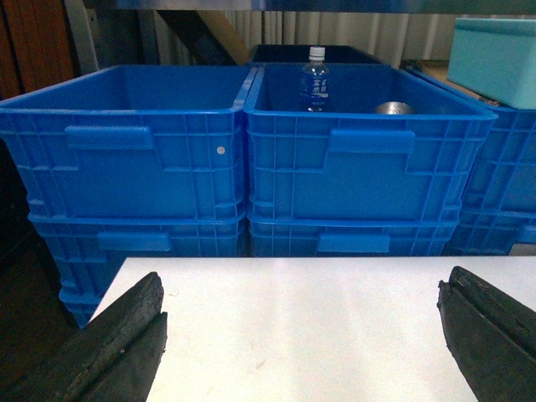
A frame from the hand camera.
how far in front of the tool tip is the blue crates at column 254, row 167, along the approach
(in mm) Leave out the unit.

339

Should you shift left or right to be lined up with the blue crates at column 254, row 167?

left

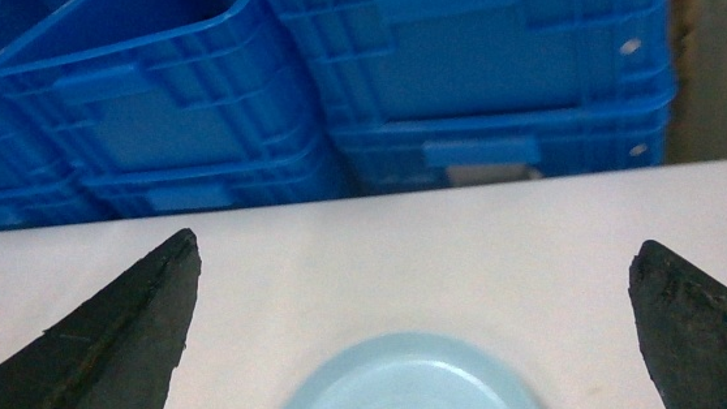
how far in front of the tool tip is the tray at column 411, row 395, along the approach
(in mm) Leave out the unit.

131

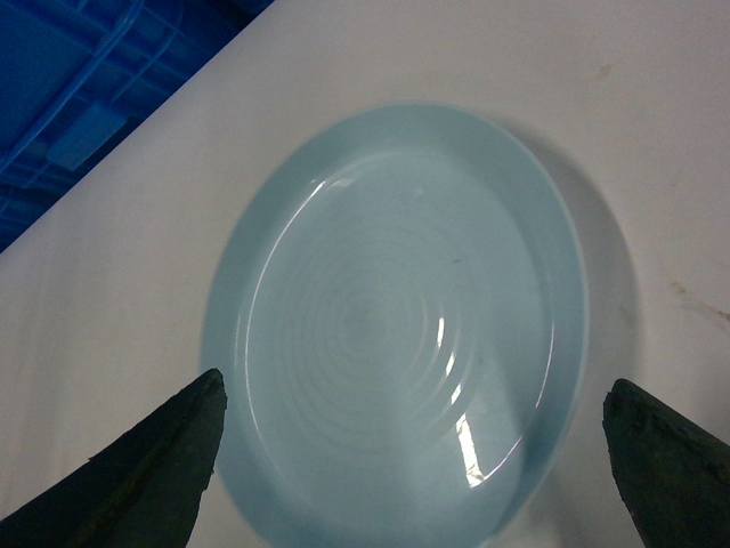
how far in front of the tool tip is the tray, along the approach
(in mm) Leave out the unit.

80

